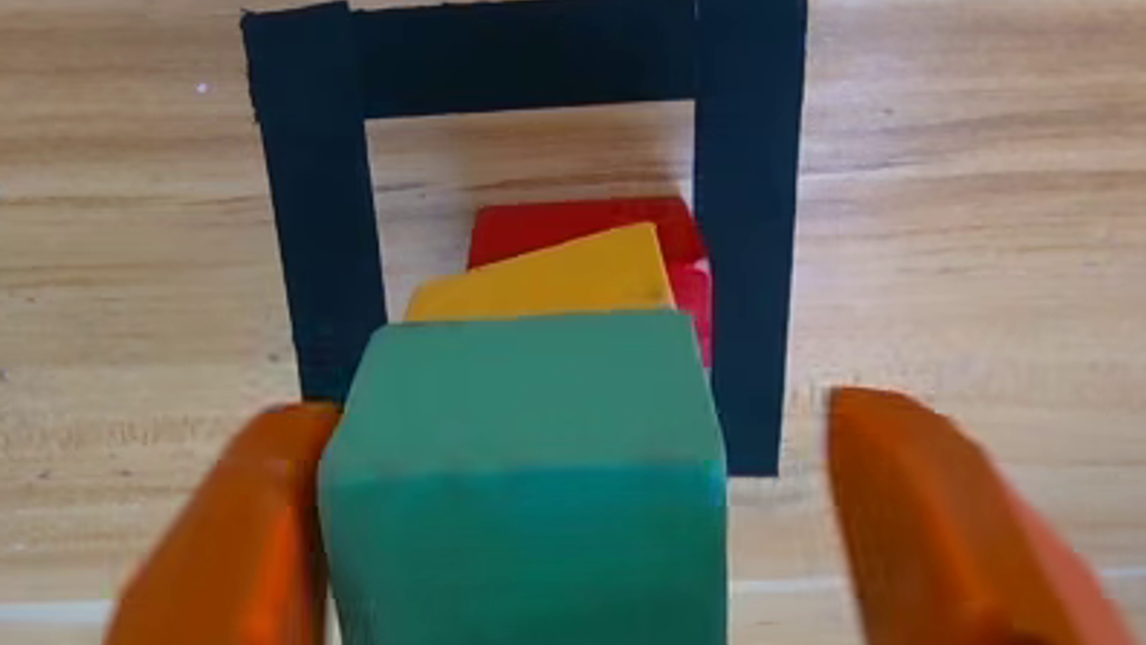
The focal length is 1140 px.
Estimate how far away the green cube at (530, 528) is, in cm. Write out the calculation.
Physical size ≈ 4.1 cm
Edge pixels: (324, 540), (726, 518)
Size in the image = √((726 − 324)² + (540 − 518)²) = 403 px
Distance = focal length × physical size ÷ size in the image = 1140 × 4.1 ÷ 403 = 11.6 cm
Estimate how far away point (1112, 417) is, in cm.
24.1
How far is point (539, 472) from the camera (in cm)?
11.6
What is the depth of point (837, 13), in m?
0.206
